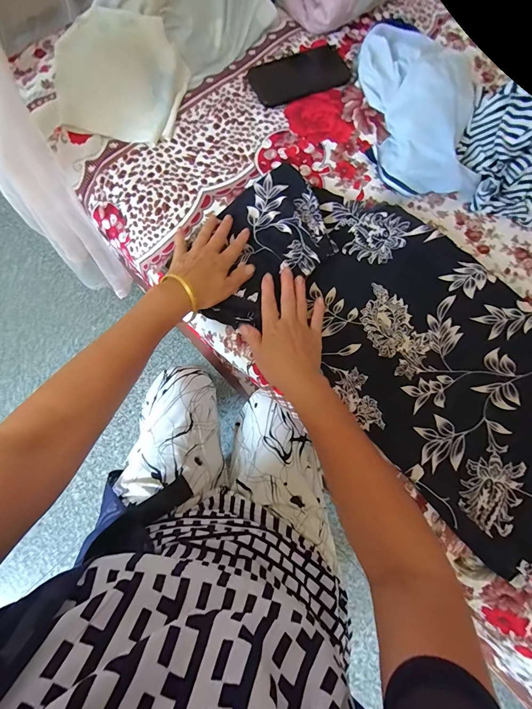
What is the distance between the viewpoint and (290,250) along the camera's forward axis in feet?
1.493

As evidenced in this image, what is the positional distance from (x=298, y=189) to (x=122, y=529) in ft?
1.672

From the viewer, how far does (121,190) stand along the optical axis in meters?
0.494

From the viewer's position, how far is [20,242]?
3.349 feet

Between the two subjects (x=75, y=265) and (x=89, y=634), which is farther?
(x=75, y=265)

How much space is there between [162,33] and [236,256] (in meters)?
0.366

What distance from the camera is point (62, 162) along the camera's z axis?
0.524 metres

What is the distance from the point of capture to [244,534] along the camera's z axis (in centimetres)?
39.6

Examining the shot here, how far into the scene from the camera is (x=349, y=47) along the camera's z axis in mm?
593

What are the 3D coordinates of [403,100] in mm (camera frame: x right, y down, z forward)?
(206, -380, 492)

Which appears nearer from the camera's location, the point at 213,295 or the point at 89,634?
the point at 89,634

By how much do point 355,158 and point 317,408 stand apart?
0.421m

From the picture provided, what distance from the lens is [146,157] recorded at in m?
0.504

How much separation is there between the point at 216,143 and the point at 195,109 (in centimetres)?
7.1

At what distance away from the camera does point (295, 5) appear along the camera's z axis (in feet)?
1.933

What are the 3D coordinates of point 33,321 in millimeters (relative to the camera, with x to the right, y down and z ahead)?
(-672, -96, 952)

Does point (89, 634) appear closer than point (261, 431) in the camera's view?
Yes

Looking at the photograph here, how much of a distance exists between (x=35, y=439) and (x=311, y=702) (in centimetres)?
26.7

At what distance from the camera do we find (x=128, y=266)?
0.677 meters

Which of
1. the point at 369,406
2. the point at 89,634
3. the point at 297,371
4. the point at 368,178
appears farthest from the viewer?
the point at 368,178

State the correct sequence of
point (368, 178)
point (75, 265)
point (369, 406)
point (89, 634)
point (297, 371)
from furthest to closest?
1. point (75, 265)
2. point (368, 178)
3. point (369, 406)
4. point (297, 371)
5. point (89, 634)

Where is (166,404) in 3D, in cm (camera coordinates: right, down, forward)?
(-14.4, 7.2, 47.6)

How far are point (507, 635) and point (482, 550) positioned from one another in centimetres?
10.4
